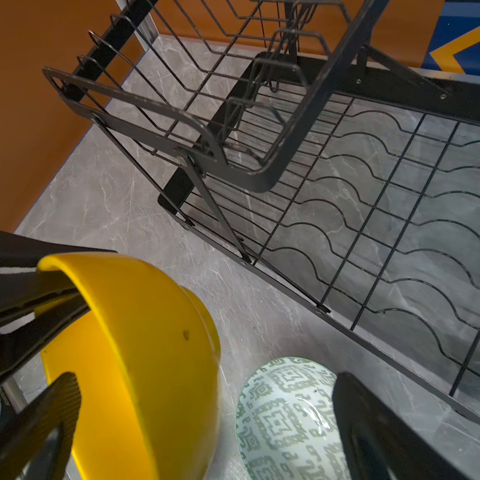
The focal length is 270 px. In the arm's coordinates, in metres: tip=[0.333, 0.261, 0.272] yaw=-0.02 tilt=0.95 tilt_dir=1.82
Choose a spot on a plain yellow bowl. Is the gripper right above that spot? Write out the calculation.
Plain yellow bowl: at (140, 349)
Spot straight below the gripper: (206, 386)
Gap right in the image: about -0.011 m
Gap up in the image: about 0.011 m
Image right, in the arm's axes = (cos(yaw), sin(yaw)) = (cos(-0.02), sin(-0.02)) = (1.000, -0.020)
Image up, in the arm's axes = (-sin(yaw), cos(yaw)) = (0.020, 1.000)
Move = gap right * image right + gap up * image up = -0.011 * (1.000, -0.020) + 0.011 * (0.020, 1.000) = (-0.011, 0.011) m
Target = tip + move = (0.333, 0.261) + (-0.011, 0.011) = (0.322, 0.272) m
Distance to move = sqrt((-0.011)^2 + 0.011^2) = 0.016 m
Lined up (within 0.02 m)? 0.016 < 0.02, so yes
